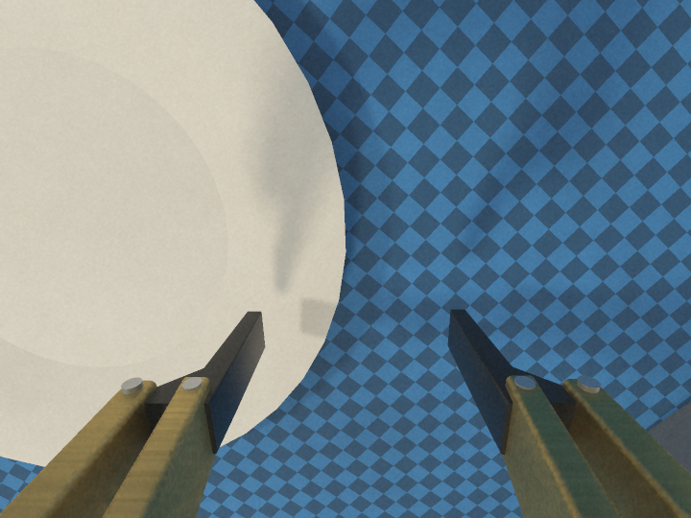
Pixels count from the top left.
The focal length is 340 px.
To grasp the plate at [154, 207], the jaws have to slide left.
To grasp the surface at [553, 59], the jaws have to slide right.
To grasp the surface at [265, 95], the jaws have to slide left.
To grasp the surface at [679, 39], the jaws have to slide right.
